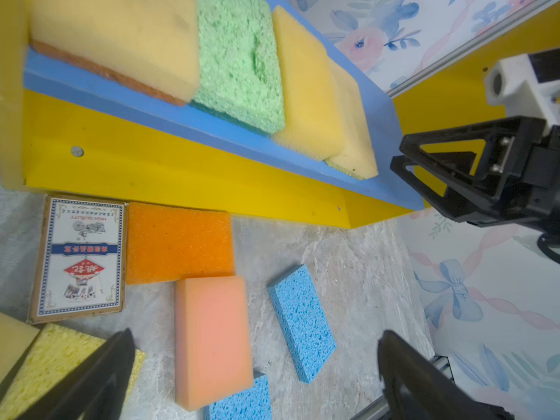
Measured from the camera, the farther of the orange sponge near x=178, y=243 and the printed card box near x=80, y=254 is the orange sponge.
